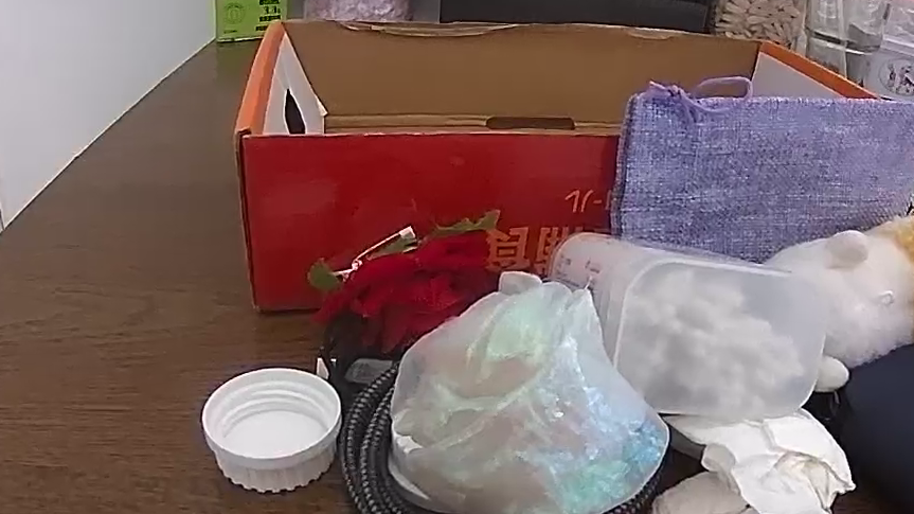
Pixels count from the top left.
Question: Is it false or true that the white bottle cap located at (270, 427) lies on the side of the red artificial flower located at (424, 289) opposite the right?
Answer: true

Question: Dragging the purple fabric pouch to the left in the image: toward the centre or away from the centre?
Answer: toward the centre

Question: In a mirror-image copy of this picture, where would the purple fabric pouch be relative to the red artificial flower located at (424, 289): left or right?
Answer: left

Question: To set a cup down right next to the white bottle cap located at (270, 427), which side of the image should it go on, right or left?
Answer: left

